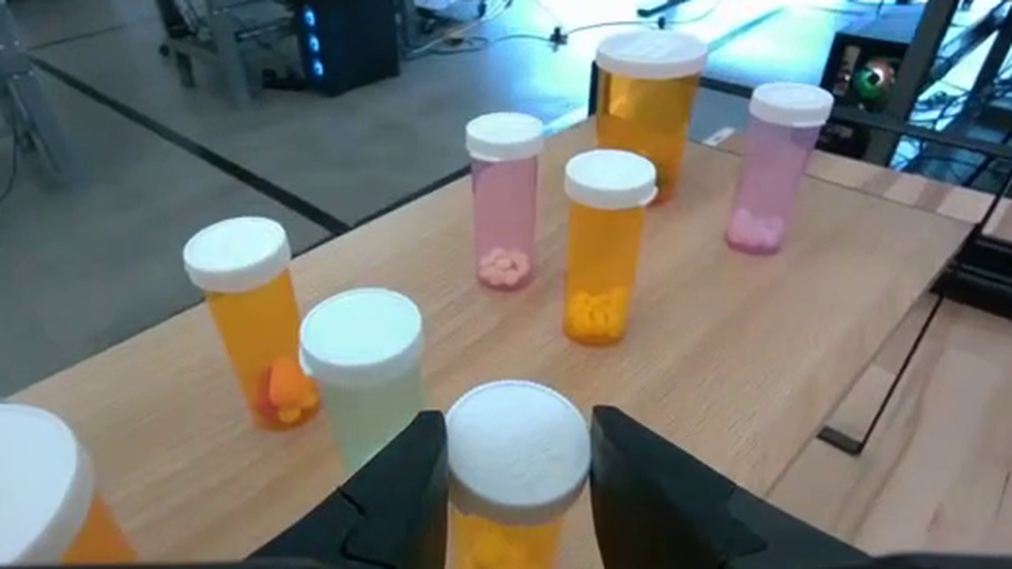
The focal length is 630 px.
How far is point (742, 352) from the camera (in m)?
0.212
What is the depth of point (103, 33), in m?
4.044
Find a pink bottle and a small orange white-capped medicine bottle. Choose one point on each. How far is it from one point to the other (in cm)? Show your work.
Pink bottle: at (791, 107), depth ≈ 21.9 cm
Small orange white-capped medicine bottle: at (519, 441), depth ≈ 10.7 cm
Gap across the image ≈ 14.4 cm
Depth gap = 21.9 - 10.7 = 11.2 cm
Total distance = sqrt(gap across the image^2 + depth gap^2) = sqrt(14.4^2 + 11.2^2) = 18.2 cm
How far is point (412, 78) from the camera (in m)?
3.295
